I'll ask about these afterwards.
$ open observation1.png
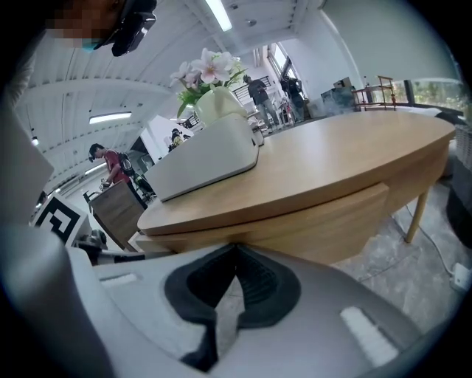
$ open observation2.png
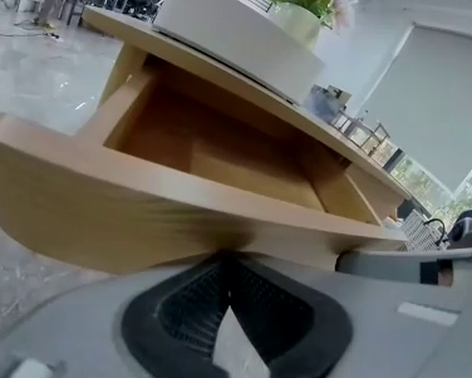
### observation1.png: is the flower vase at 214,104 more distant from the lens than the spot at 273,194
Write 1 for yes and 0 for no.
1

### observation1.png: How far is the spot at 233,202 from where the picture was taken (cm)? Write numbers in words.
ten centimetres

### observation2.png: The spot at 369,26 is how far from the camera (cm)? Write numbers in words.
two hundred ten centimetres

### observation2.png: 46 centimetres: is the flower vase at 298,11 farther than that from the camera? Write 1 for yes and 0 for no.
0

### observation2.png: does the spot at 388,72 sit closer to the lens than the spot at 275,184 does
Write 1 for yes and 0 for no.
0

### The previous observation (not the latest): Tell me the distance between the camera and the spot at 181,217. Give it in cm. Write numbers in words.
twelve centimetres

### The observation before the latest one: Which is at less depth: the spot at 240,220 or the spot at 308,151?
the spot at 240,220

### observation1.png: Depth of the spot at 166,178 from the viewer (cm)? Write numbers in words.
twenty centimetres

